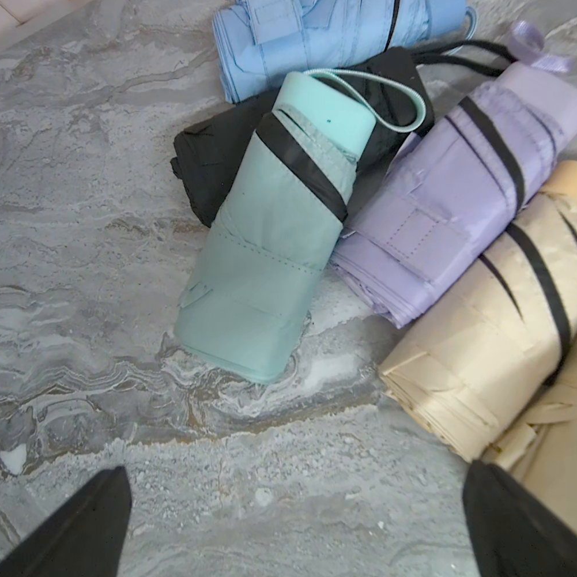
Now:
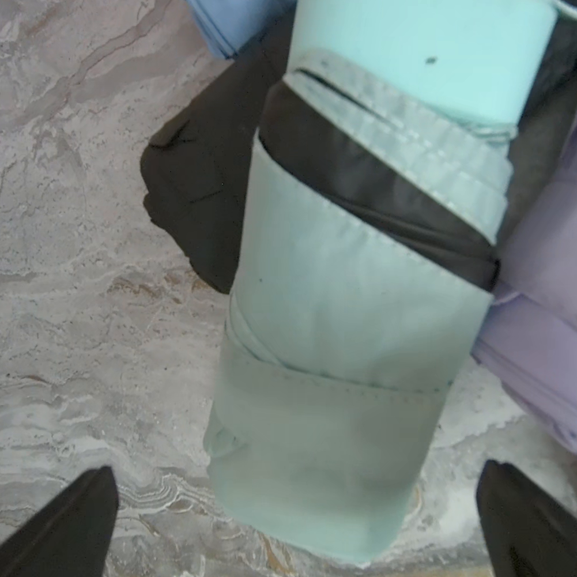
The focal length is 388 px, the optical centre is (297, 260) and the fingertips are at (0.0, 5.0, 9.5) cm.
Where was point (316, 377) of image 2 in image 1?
[259, 248]
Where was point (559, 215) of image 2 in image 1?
[374, 201]
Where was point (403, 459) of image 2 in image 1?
[292, 305]
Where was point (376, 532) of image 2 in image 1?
[277, 352]
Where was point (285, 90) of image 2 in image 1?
[271, 115]
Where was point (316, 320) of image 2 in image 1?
[265, 218]
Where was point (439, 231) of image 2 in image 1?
[324, 187]
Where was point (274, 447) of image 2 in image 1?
[228, 291]
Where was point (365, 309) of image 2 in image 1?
[288, 216]
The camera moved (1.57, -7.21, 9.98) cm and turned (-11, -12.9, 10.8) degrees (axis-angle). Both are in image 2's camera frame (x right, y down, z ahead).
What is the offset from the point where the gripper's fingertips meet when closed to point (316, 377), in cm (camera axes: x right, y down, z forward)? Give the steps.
Same point in image 1: (259, 248)
Lens distortion: small
Without the rotation = (259, 248) rotated by (11, 12.9, -10.8) degrees = (338, 171)
Parallax in y = 171 - 377 = -206 px
Pixels from centre = 171 - 260 = -89 px
Depth = (focal length * move down - pixels from centre * move ahead) / parallax = (388 * (-7.21) - (-89) * 9.98) / (-206) = (-2797.48 - (-888.22)) / (-206) = -1909.26 / (-206) = 9.3 cm
Right of the camera: about 0.5 cm
Down from the camera: about 2.6 cm
From the fingertips = (right, down, depth) - fingertips = (0.5, 2.6, 9.3) - (0.0, 5.0, 9.5) = (0.5, -2.4, -0.2) cm
Would the fingertips close on that exact spot? no
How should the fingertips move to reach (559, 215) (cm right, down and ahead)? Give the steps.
Same point in image 1: (374, 201)
Lens distortion: small
Without the rotation = (374, 201) rotated by (11, 12.9, -10.8) degrees = (456, 90)
Parallax in y = 90 - 215 = -125 px
Pixels from centre = 90 - 260 = -170 px
Depth = (focal length * move down - pixels from centre * move ahead) / parallax = (388 * (-7.21) - (-170) * 9.98) / (-125) = (-2797.48 - (-1696.6)) / (-125) = -1100.88 / (-125) = 8.8 cm
Right of the camera = (x - centre x) * depth / focal length = (559 - 297) * 8.8 / 388 = 5.9 cm
Down from the camera = (y - centre y) * depth / focal length = (215 - 260) * 8.8 / 388 = -1.0 cm
From the fingertips = (right, down, depth) - fingertips = (5.9, -1.0, 8.8) - (0.0, 5.0, 9.5) = (5.9, -6.0, -0.7) cm
Would the fingertips close on that exact spot? no
